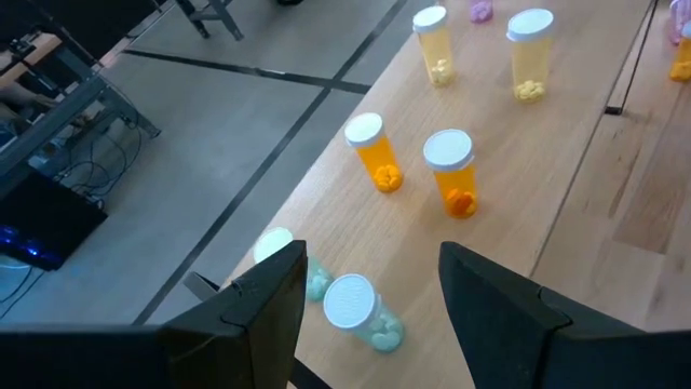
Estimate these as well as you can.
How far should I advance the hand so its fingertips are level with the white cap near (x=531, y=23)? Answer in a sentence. The gripper's remaining advance to be level with the white cap near (x=531, y=23) is 0.150 metres.
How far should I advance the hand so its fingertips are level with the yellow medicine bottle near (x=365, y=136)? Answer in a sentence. The gripper's remaining advance to be level with the yellow medicine bottle near (x=365, y=136) is 0.128 metres.
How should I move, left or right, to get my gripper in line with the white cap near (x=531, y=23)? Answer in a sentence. Measured against the claw, the white cap near (x=531, y=23) lies right.
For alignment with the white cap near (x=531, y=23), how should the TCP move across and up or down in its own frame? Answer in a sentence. Move the gripper 0.107 metres to the right and 0.084 metres up.
